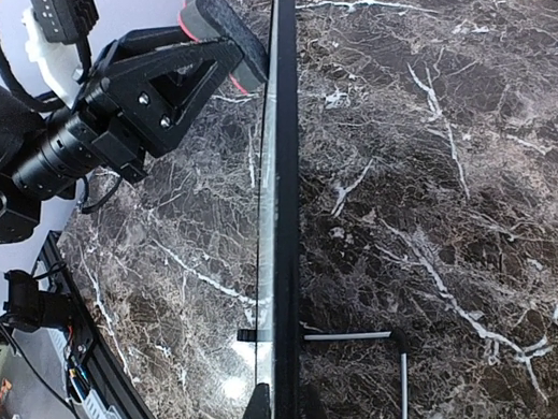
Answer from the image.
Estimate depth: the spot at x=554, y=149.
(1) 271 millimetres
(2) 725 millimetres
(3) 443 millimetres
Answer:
1
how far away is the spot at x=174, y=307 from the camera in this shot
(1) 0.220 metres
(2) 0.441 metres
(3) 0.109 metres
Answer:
2
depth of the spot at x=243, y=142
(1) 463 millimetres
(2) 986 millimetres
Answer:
1
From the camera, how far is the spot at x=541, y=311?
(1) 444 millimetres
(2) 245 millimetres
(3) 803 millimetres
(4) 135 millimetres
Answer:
2
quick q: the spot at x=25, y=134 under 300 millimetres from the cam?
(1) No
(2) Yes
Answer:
2
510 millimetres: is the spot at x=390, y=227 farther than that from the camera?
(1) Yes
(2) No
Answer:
2
